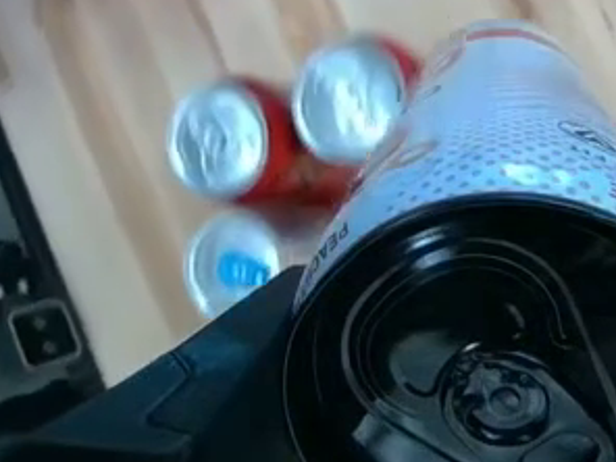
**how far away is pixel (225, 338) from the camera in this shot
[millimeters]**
About 84 millimeters.

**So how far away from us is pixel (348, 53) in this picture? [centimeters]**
About 30.0 centimeters.

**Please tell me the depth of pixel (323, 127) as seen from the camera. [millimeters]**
About 307 millimeters.

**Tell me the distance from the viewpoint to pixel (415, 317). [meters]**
About 0.082 meters.

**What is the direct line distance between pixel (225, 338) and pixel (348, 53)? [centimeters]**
About 23.7 centimeters.

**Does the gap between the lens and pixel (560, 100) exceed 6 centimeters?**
Yes.

